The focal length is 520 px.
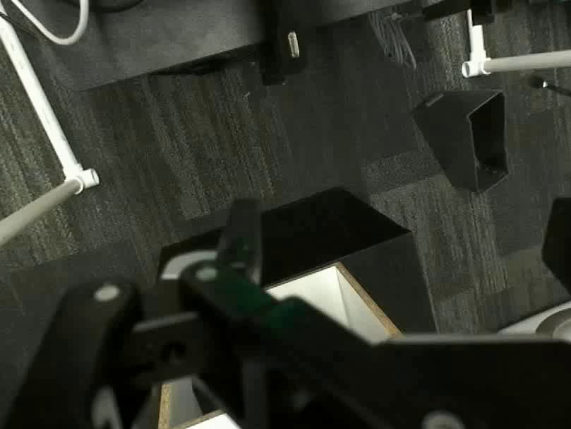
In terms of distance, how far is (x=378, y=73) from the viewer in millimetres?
1440

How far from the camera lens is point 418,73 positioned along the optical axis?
57.60 inches

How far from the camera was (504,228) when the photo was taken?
1638 millimetres

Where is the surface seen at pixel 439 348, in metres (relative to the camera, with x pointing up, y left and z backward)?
(-0.024, -0.027, -0.091)

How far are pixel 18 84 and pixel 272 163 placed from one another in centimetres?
63.6

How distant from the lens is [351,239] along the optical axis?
1.062m

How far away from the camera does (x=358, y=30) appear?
1406 millimetres

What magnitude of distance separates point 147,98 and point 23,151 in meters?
0.318

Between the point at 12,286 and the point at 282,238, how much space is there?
71.9 cm

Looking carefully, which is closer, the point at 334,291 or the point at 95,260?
the point at 334,291

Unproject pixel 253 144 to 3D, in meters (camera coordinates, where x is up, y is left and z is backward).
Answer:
(0.190, 0.087, -1.415)

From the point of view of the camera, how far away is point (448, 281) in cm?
163.8

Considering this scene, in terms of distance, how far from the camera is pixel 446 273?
163.0 cm

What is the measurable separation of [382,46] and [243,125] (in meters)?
0.449

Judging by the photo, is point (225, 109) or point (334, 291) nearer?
point (334, 291)

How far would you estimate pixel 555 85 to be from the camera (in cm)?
155.4

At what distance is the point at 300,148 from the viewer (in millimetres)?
1442

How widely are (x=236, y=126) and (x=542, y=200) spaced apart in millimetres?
1020

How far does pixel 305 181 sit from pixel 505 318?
2.819 feet

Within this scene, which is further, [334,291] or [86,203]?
[86,203]

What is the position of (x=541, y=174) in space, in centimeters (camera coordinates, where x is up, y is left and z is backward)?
(12.8, -82.5, -162.2)
